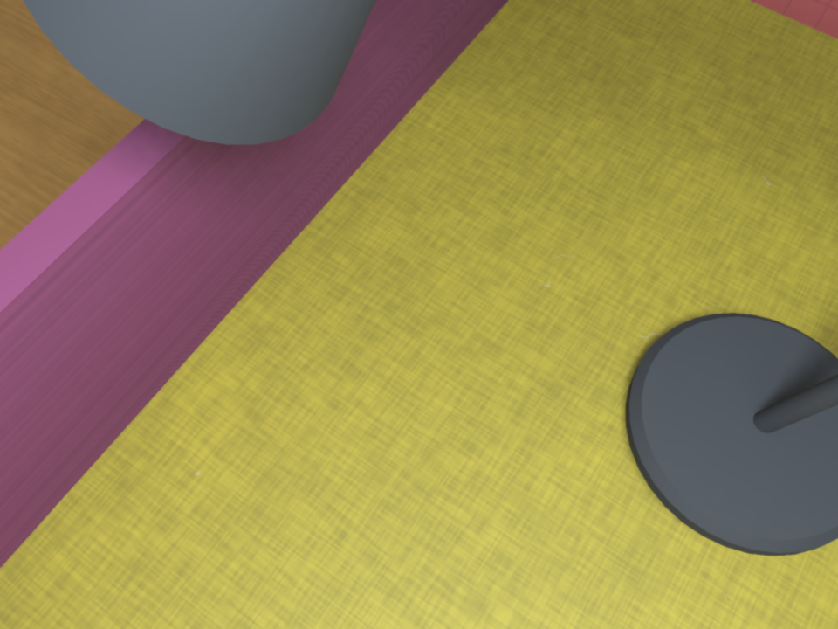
[request] Guess how far the spot at pixel (688,432) is from the lens. Measure in cm. A rough figure will do. Write numbers in words.
[reply] Thirty-nine centimetres.
[request] What depth does the camera see the spot at pixel (662,508) at? Measure in cm. A rough figure will do. Write numbers in words.
[reply] Thirty-nine centimetres.
[request] Distance, the spot at pixel (727,439) to the spot at pixel (662,508)? Measure in cm. A rough figure will do. Write numbers in words.
[reply] Five centimetres.
[request] How far into the scene is the spot at pixel (777,389), counting from the camera? Measure in cm. A rough figure will do. Write numbers in words.
[reply] Forty centimetres.
[request] Compute the depth of the spot at pixel (601,505) in camera coordinates. Measure in cm. A rough figure will do. Write numbers in words.
[reply] Thirty-nine centimetres.
